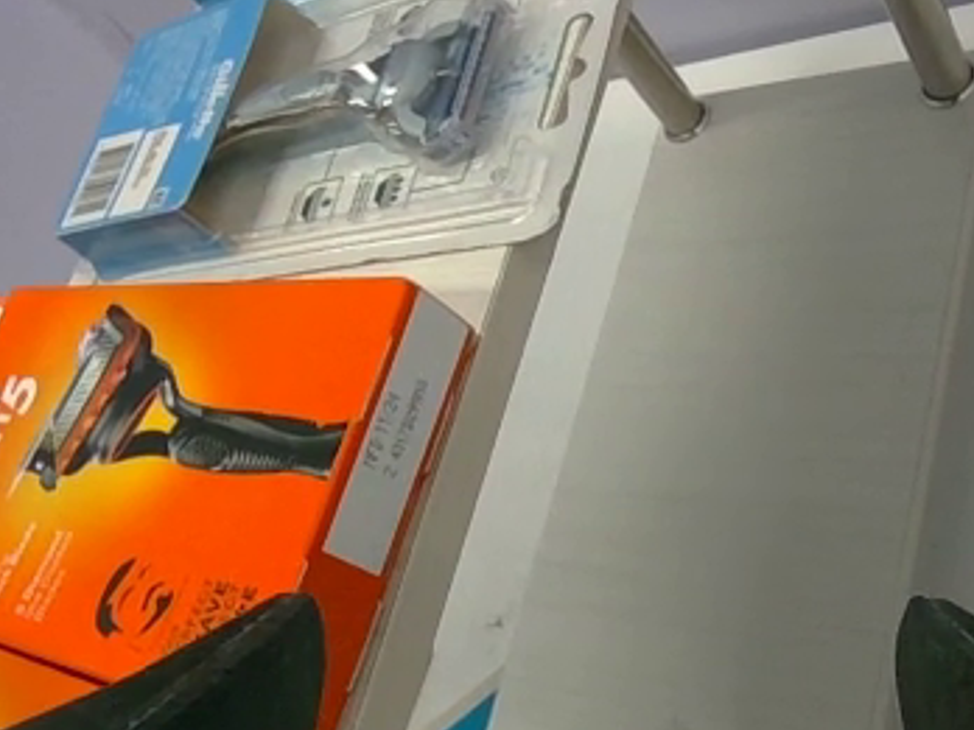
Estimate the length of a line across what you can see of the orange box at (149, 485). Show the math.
Actual size ≈ 9.9 cm
Opposite edges: (82, 675), (222, 283)
Apparent size = √((222 − 82)² + (675 − 283)²) = 416 px
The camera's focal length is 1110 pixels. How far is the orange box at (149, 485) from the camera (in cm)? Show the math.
Distance from the camera = focal length × actual size / apparent size = 1110 × 9.9 / 416 = 26.4 cm
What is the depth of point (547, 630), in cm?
56.7
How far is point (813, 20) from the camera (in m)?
0.72
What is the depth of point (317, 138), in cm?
31.8
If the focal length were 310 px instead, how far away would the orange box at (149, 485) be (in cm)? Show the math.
Distance from the camera = focal length × actual size / apparent size = 310 × 9.9 / 416 = 7.4 cm
